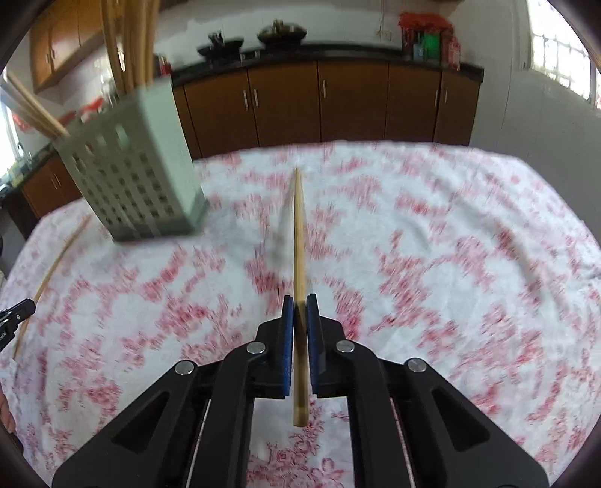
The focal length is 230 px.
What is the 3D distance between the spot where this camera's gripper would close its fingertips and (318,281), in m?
0.039

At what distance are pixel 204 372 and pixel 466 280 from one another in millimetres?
187

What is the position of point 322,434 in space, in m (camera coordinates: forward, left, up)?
(0.093, -0.012, -0.103)

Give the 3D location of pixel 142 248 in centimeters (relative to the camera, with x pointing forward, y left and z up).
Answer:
(20.2, 16.5, -0.5)

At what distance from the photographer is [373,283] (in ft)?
0.524

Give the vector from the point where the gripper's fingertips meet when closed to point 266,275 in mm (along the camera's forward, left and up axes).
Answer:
(42, 27, 13)

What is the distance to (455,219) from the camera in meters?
0.201

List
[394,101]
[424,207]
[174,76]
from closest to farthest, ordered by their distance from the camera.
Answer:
[424,207]
[394,101]
[174,76]

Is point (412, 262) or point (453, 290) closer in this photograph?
point (453, 290)

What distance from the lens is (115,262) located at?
19.0 centimetres

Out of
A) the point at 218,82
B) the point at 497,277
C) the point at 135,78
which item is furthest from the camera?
the point at 218,82

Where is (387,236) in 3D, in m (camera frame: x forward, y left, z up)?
(0.191, -0.075, 0.006)

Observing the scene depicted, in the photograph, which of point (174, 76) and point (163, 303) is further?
point (174, 76)

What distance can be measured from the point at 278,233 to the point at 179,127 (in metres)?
0.135

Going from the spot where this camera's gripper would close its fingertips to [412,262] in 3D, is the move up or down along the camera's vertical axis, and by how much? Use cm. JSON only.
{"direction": "up", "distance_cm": 2.2}

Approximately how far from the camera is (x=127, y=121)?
117 millimetres

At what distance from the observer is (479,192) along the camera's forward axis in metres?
0.235

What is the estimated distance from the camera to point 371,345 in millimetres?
128

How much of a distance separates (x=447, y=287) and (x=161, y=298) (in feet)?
0.734

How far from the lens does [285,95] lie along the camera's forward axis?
110.0 centimetres

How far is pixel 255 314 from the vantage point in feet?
0.490

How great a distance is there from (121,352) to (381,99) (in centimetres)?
150.3

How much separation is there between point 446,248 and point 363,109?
1303mm

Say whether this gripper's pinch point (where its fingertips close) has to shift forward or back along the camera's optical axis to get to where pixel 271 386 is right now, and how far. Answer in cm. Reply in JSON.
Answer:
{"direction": "back", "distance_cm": 7.0}

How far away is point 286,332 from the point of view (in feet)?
0.272

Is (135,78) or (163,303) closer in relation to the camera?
(135,78)

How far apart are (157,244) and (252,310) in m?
0.132
